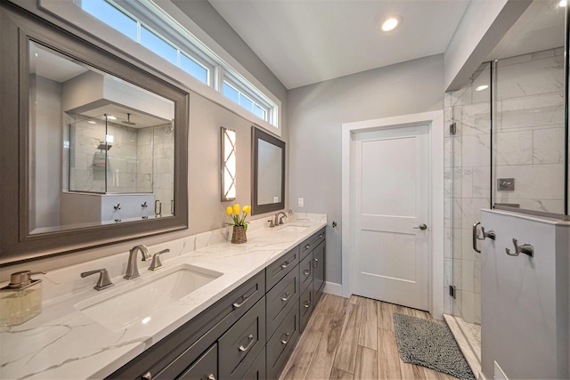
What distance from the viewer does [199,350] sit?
30.8 inches

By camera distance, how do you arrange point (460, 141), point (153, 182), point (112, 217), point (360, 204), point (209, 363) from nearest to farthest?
point (209, 363), point (112, 217), point (153, 182), point (460, 141), point (360, 204)

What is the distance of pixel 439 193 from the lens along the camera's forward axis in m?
2.09

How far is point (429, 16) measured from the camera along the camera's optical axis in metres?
1.66

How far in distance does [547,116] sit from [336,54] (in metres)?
1.72

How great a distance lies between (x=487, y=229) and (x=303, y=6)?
6.85 feet

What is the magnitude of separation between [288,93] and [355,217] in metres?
1.97

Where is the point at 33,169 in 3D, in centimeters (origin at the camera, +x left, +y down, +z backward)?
(100, -8, -79)

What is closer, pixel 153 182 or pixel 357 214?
pixel 153 182

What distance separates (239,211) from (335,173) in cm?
139

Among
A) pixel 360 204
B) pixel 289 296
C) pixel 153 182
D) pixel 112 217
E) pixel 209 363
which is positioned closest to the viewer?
pixel 209 363

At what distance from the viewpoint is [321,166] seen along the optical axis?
2648mm

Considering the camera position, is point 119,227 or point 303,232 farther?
point 303,232

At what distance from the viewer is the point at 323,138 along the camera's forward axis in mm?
2643

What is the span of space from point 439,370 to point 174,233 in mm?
2150

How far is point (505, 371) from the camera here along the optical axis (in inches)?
44.1

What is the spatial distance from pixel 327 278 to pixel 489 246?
174 centimetres

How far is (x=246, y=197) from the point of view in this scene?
2.04 meters

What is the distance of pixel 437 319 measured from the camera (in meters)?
2.07

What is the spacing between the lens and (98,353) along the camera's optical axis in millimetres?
525

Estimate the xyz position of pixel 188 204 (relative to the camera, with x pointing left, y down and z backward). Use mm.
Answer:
(686, 101, -1419)

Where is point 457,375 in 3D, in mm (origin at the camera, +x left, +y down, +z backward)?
(-1239, 1332, -1438)

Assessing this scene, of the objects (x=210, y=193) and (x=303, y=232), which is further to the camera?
(x=303, y=232)
